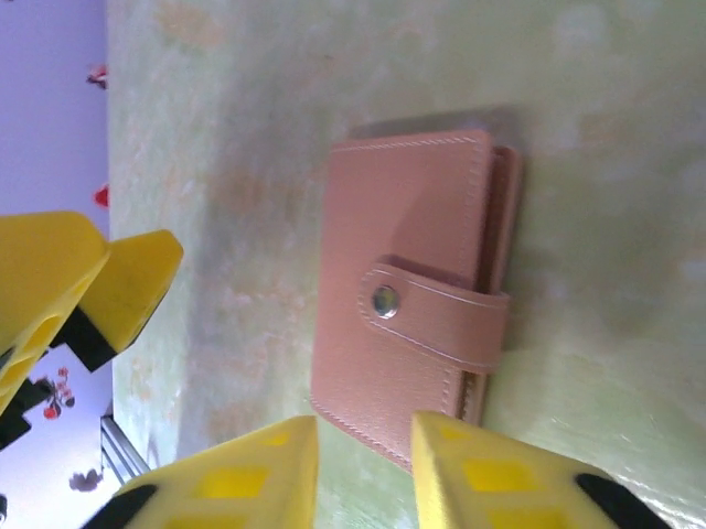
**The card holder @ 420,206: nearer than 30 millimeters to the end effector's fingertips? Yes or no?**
no

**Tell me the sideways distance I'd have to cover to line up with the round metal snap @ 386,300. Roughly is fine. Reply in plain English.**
From here, 8 millimeters right.

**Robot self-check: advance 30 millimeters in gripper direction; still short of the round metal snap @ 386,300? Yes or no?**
yes

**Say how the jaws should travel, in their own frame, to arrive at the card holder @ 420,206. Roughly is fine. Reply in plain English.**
Shift 18 millimeters right, 34 millimeters up and 55 millimeters forward.

